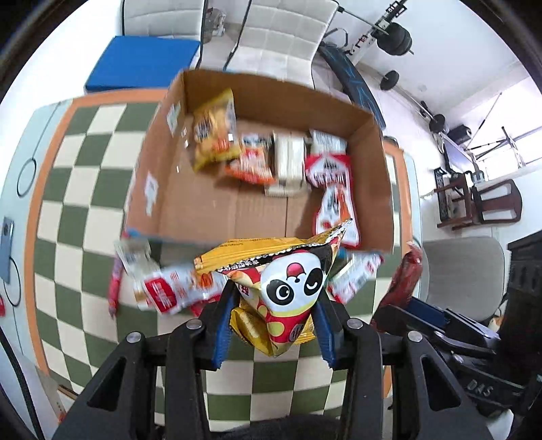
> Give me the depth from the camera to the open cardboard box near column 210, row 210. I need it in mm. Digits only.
294
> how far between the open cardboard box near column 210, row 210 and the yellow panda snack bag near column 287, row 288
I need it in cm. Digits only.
22.8
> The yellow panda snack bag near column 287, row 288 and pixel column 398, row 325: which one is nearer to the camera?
yellow panda snack bag near column 287, row 288
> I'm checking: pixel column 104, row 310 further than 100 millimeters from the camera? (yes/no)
Yes.
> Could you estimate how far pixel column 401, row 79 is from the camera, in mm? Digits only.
1487
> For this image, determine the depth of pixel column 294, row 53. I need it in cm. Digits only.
75.8
